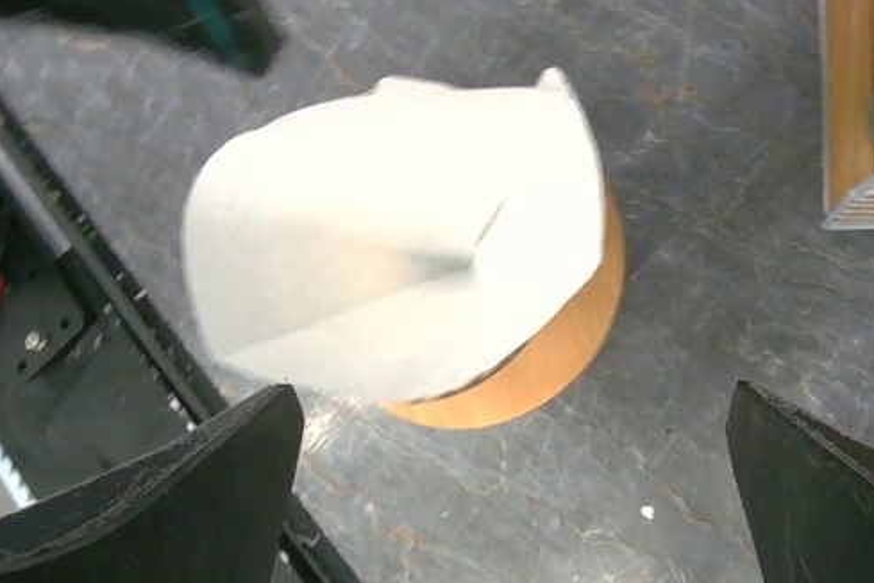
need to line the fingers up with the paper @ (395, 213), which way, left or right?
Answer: Left.
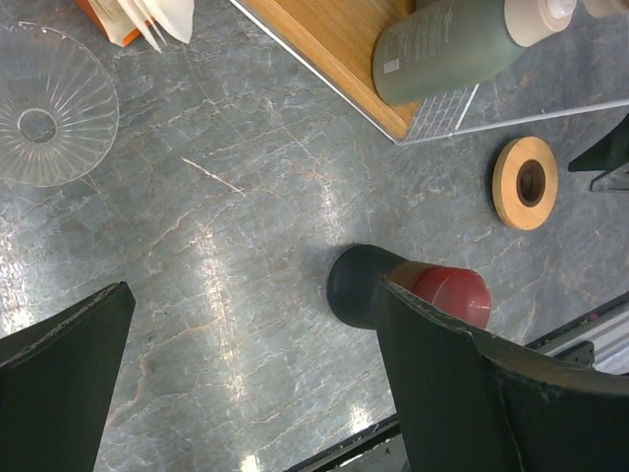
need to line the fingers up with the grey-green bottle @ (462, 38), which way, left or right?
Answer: Right.
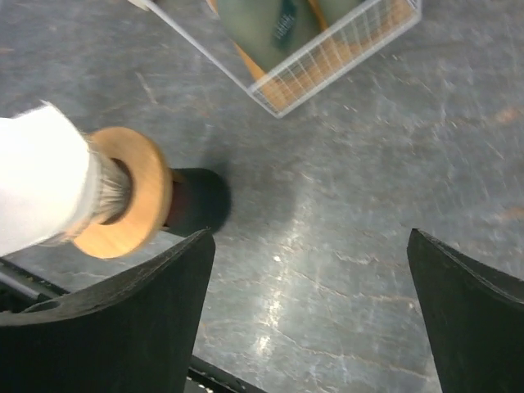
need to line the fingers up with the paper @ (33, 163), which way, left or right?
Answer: Left.
